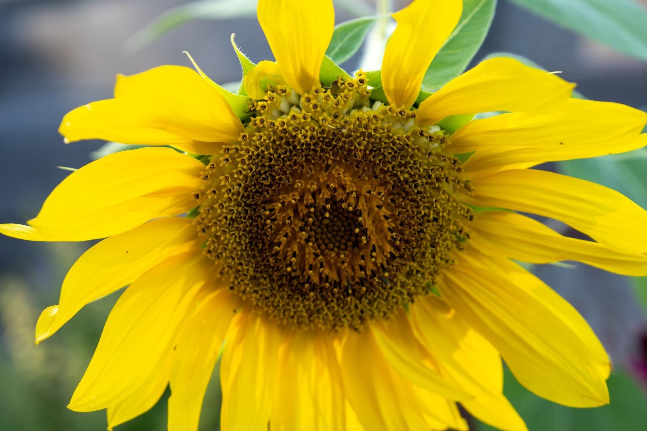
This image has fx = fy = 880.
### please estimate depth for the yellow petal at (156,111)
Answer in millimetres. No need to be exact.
290 mm

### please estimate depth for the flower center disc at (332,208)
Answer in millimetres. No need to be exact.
332 mm

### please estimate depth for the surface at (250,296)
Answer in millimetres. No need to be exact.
350 mm

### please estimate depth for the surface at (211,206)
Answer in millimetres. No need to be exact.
336 mm

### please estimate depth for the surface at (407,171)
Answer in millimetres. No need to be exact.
327 mm

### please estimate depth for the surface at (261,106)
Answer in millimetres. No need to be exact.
314 mm

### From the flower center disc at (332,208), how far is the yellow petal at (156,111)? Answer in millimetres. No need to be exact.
78 mm

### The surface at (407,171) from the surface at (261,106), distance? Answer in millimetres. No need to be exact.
59 mm

